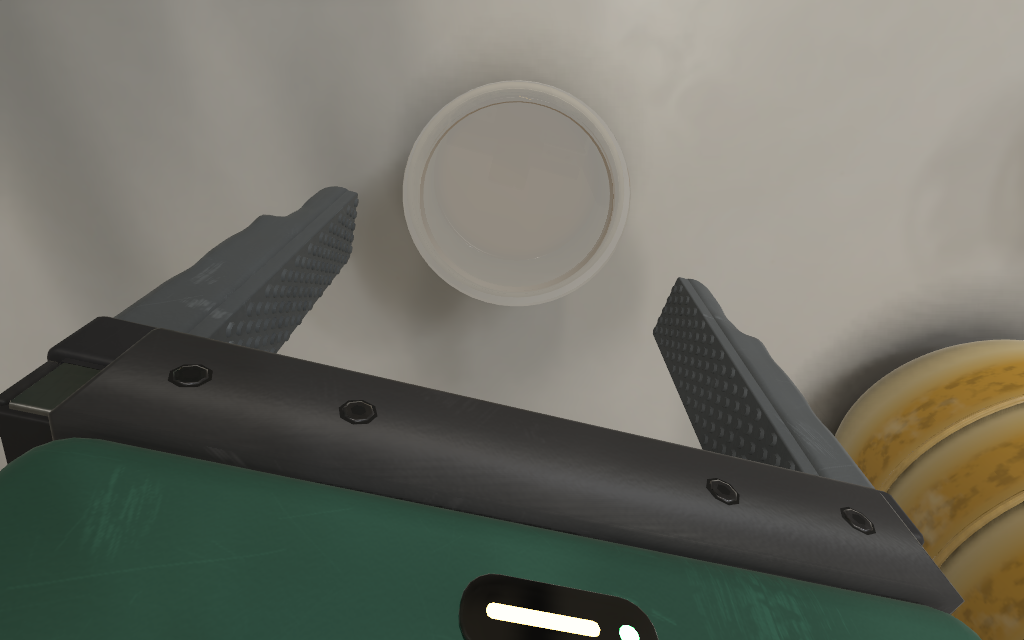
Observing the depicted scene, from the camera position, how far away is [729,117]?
0.311m

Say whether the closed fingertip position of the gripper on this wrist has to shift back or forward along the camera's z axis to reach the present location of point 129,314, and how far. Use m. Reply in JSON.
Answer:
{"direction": "back", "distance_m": 0.096}

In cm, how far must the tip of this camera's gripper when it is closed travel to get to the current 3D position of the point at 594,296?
19.1

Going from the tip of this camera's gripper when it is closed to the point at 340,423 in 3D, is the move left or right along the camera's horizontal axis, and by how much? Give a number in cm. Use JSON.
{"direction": "left", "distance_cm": 2.2}

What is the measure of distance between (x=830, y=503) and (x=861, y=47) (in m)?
0.314

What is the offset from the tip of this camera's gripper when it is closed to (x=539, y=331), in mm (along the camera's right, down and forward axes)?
(19, 27, 197)

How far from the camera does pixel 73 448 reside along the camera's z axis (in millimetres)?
52

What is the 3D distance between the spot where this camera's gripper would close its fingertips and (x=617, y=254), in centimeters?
18.3

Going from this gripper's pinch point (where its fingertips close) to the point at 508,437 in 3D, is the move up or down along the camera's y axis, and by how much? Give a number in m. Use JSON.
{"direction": "down", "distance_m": 0.034}

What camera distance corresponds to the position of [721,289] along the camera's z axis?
36.3cm

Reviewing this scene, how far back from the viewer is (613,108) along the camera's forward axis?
12.19 inches

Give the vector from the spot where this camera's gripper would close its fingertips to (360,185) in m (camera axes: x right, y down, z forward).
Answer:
(-0.096, -0.066, 0.149)

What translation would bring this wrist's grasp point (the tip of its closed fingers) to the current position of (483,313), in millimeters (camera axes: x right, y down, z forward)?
(-21, 14, 191)

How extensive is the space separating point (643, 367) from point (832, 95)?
0.205m

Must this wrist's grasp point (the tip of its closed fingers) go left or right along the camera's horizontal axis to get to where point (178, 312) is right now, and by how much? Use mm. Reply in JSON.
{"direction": "left", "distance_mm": 59}

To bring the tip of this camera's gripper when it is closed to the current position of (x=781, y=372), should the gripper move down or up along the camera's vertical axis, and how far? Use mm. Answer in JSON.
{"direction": "down", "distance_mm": 32}

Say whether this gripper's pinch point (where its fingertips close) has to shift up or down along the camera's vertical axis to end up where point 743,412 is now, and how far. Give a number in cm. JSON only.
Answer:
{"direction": "down", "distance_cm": 4.0}

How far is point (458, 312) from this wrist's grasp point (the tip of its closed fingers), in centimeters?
19.5

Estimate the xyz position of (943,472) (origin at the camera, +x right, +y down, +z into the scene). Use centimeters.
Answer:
(24.2, 8.5, 29.8)

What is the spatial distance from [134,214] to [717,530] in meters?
0.400
